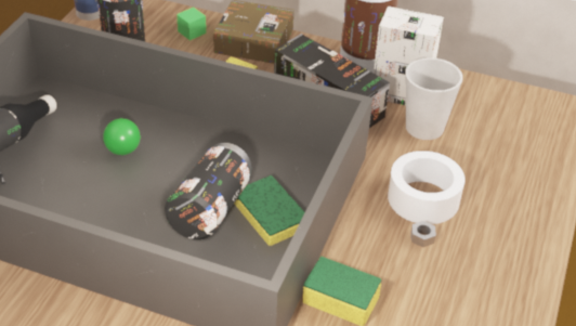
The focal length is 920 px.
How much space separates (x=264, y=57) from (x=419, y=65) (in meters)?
0.29

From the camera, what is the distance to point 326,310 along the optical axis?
1.22 meters

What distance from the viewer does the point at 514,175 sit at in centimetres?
143.3

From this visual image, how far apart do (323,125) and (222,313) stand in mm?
387

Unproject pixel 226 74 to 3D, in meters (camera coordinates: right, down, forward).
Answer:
(-0.095, -0.138, 1.423)

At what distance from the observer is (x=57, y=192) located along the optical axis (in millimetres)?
1365

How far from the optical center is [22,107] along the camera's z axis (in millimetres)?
1406

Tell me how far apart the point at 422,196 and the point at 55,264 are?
1.708 ft

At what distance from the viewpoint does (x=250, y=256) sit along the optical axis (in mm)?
1287

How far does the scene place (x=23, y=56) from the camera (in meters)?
1.52

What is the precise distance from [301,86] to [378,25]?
0.22m

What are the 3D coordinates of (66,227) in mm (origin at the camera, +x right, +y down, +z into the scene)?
(-282, 83, 1160)

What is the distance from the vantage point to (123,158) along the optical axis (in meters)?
1.43

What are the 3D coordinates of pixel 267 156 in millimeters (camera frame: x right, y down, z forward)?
(-32, -10, 1442)

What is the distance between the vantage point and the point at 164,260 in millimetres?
1130

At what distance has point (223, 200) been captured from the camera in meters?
1.24

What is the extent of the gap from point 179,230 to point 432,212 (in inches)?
14.45
